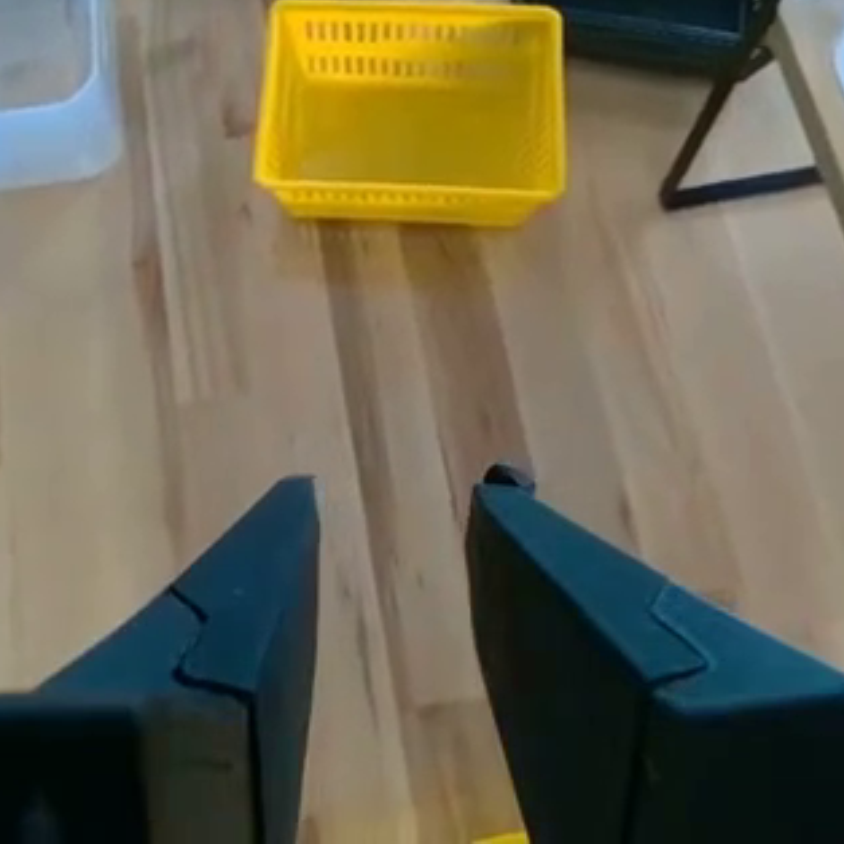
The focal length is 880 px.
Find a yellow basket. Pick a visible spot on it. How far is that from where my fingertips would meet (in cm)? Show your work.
Where the fingertips would meet: at (399, 513), depth ≈ 10.9 cm
Yellow basket: at (415, 116), depth ≈ 50.1 cm
Ahead = object depth - fingertip depth = 50.1 - 10.9 = 39.2 cm
Right of the fingertips ≈ 4.7 cm
Down from the fingertips ≈ -16.0 cm
Total distance = √(ahead² + right² + down²) = √(39.2² + 4.7² + (-16.0)²) = 42.6 cm
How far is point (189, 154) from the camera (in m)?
0.50
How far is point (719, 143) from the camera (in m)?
0.49
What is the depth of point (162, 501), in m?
0.44
